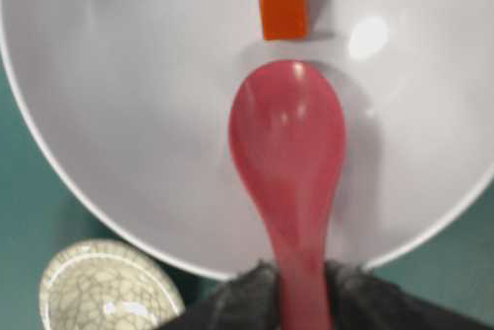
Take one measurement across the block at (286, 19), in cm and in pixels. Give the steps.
Real span: about 1.6 cm
Opposite edges: (260, 20), (309, 19)
Span in pixels = sqrt((309 - 260)^2 + (20 - 19)^2) = 49 px
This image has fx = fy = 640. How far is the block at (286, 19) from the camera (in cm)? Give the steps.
Distance from the camera = focal length * real span / span in pixels = 640 * 1.6 / 49 = 20.9 cm
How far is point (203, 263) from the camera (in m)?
0.199
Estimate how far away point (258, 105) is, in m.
0.191
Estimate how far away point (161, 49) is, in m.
0.225
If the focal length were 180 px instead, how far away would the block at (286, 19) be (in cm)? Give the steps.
Distance from the camera = focal length * real span / span in pixels = 180 * 1.6 / 49 = 5.9 cm
